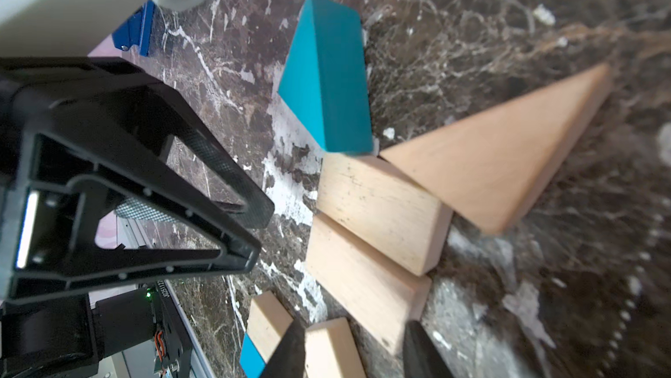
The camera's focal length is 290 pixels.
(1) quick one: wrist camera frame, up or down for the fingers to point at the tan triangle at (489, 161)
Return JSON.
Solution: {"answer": "up"}
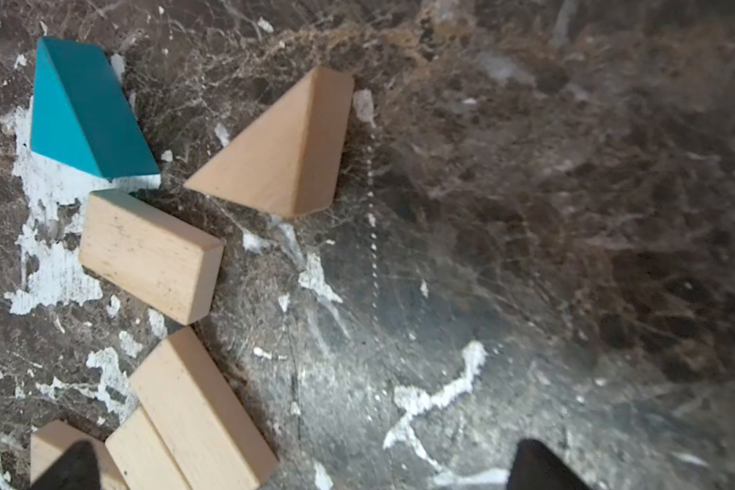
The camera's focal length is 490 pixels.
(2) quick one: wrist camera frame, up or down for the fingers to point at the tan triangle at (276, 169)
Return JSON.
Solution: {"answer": "up"}
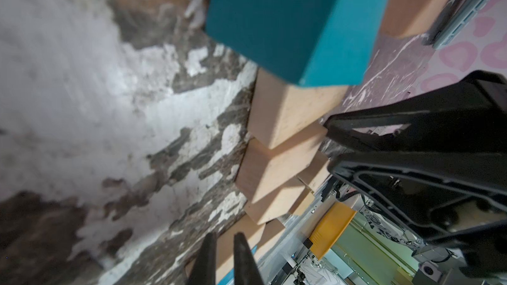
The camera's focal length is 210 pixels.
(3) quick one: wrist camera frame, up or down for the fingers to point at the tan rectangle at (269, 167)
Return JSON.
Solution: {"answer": "up"}
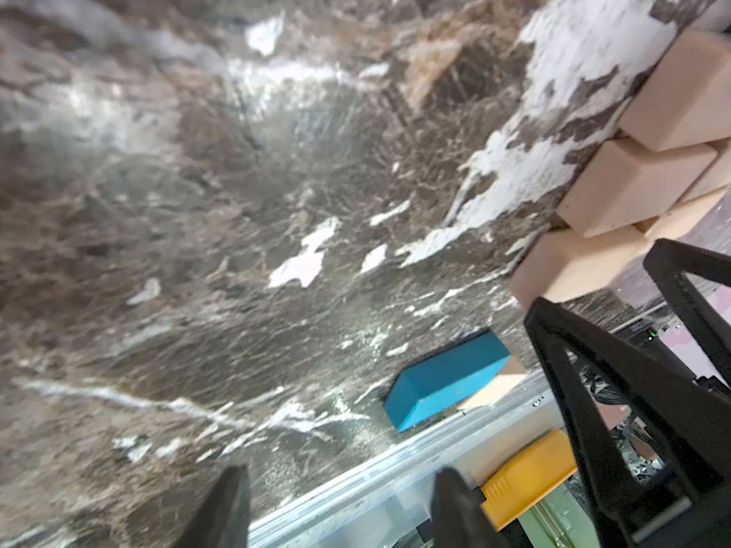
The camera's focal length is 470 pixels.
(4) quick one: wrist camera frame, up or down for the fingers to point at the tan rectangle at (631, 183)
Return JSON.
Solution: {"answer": "up"}
